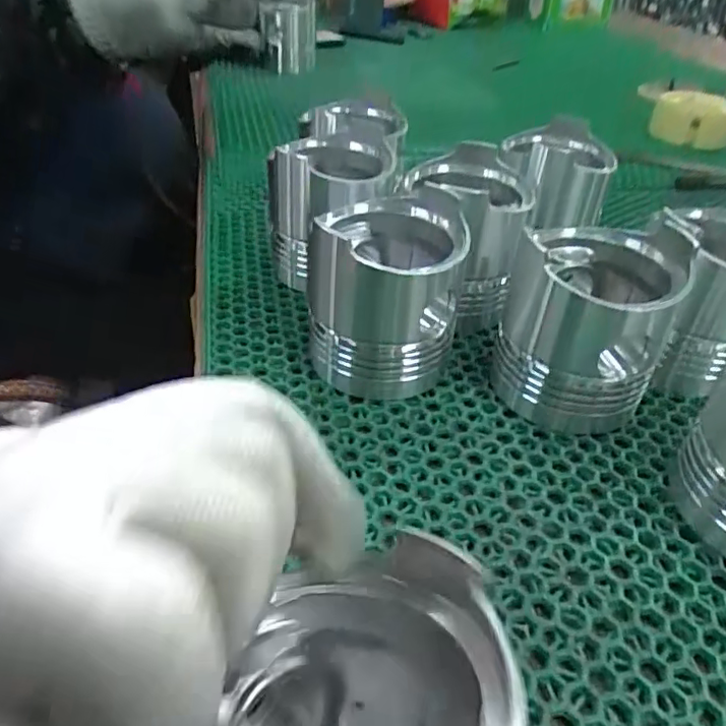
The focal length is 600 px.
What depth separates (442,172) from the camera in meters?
0.402

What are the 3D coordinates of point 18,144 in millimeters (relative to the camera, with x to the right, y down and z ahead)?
(-294, -186, 515)

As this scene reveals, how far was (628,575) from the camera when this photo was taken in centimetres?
25.8

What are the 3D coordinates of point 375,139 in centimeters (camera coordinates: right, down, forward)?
(0.9, -16.0, 43.2)

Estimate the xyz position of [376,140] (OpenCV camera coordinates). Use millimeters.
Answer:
(10, -159, 432)

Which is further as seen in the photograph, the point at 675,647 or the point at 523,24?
the point at 523,24

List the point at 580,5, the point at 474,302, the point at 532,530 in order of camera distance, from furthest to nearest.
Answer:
the point at 580,5, the point at 474,302, the point at 532,530

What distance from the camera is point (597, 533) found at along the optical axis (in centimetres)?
27.4

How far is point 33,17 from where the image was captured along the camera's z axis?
410 mm

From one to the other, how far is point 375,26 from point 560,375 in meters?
1.089

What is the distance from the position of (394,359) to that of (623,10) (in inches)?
102.44

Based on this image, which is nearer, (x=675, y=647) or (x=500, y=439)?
(x=675, y=647)

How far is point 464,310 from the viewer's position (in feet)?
1.254

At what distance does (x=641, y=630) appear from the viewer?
23.8 centimetres

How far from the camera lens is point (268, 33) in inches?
33.64

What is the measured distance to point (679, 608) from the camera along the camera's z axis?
24.6 cm

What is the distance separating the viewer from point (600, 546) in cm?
26.8

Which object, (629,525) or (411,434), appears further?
(411,434)

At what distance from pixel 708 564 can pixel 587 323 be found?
119 millimetres

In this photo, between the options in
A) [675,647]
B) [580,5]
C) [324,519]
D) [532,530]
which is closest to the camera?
[324,519]

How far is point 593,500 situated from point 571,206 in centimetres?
22.9

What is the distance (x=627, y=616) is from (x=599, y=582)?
0.016 m

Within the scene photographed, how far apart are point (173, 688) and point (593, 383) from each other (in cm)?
26.5
